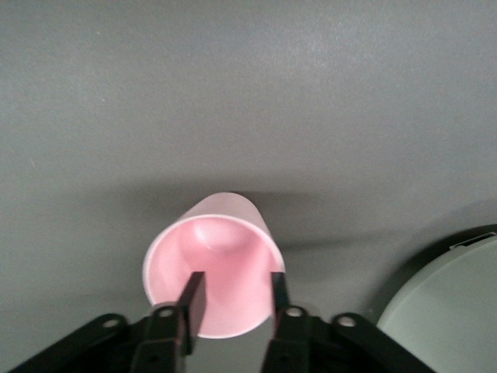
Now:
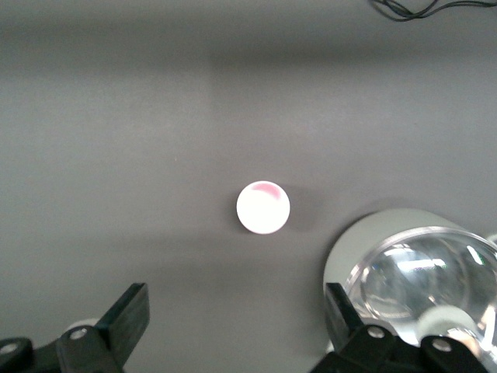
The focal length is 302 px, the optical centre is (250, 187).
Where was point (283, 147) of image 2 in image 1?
[258, 108]
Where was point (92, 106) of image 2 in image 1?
out of view
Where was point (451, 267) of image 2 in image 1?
out of view
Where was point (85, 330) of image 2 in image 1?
on the gripper
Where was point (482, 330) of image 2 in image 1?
out of view
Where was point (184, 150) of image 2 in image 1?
[44, 140]
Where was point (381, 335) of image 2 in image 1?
on the gripper
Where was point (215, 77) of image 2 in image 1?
out of view
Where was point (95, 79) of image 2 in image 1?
out of view
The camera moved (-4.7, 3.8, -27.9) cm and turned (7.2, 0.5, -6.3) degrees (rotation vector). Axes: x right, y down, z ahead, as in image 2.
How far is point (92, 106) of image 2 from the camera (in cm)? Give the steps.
Same point in image 1: out of view, so can't triangulate
Estimated depth ≈ 51.5 cm
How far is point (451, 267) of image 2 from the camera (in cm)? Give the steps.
Same point in image 1: out of view, so can't triangulate
Estimated depth ≈ 46.5 cm
